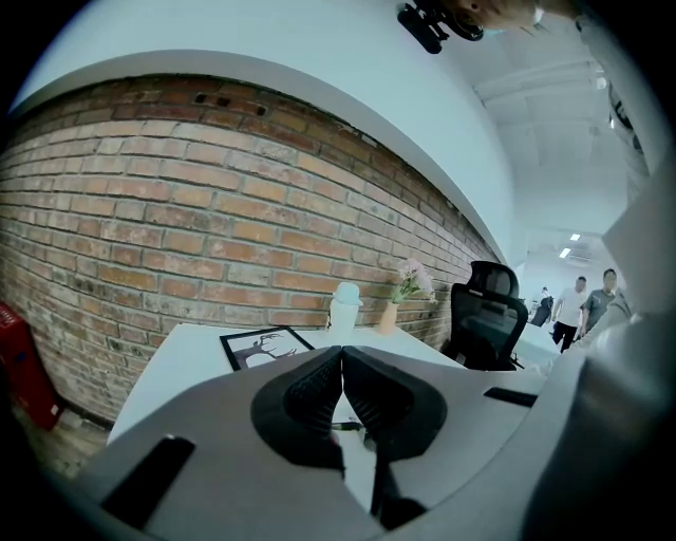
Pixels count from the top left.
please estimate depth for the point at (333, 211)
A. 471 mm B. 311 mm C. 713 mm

A. 471 mm

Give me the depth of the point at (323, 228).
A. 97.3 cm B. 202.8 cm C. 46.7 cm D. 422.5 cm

C. 46.7 cm

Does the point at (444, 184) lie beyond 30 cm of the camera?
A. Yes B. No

A. Yes

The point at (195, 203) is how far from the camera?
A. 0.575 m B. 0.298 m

B. 0.298 m

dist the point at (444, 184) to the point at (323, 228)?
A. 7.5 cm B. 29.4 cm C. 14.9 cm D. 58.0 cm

D. 58.0 cm

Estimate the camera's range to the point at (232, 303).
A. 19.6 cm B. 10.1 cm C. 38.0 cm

C. 38.0 cm

